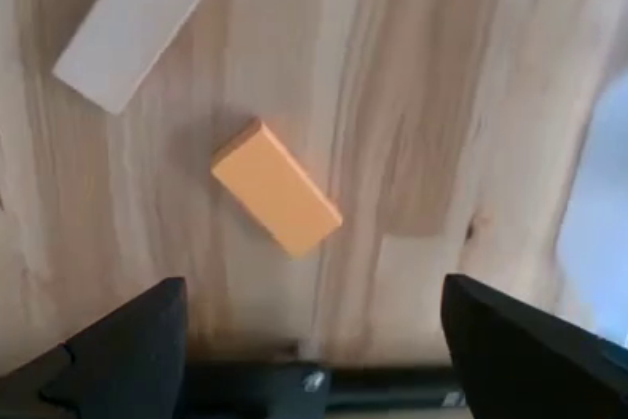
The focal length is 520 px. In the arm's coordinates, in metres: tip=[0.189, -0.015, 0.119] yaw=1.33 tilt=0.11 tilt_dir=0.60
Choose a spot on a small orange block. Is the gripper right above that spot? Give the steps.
Small orange block: at (255, 168)
Spot straight below the gripper: (270, 124)
Gap right in the picture ≈ -0.007 m
Gap up in the picture ≈ -0.018 m
Picture right, in the arm's axes = (cos(yaw), sin(yaw)) = (cos(1.33), sin(1.33)) = (0.238, 0.971)
Picture up, in the arm's axes = (-sin(yaw), cos(yaw)) = (-0.971, 0.238)
Move = gap right * picture right + gap up * picture up = -0.007 * (0.238, 0.971) + (-0.018) * (-0.971, 0.238) = (0.016, -0.011) m
Goal = tip + move = (0.189, -0.015) + (0.016, -0.011) = (0.205, -0.026) m
Length of the move = sqrt(0.016^2 + (-0.011)^2) = 0.019 m
Lined up (within 0.02 m)? 0.019 < 0.02, so yes
